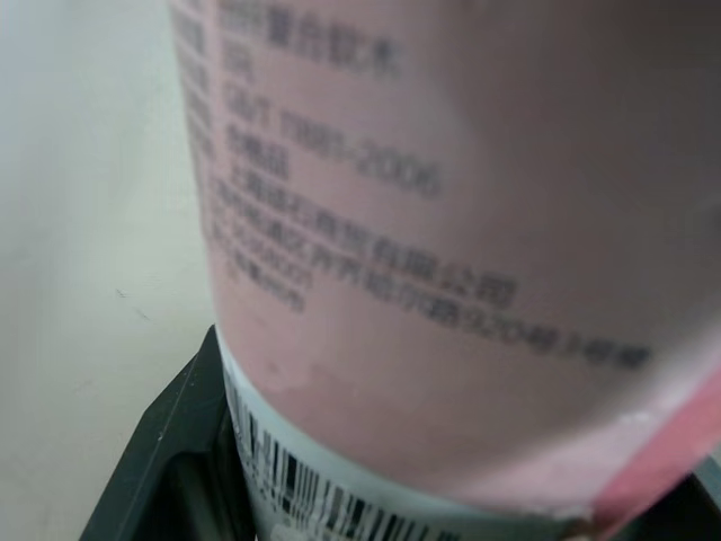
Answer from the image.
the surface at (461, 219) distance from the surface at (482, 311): 1.0 centimeters.
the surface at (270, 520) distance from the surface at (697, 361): 6.0 centimeters.
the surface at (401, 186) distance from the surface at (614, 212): 2.1 centimeters.
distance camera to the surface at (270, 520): 6.4 centimeters.
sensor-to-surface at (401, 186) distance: 4.5 centimeters.
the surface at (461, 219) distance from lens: 4.5 centimeters.
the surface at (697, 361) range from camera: 5.1 centimeters.
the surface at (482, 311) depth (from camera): 4.7 centimeters.
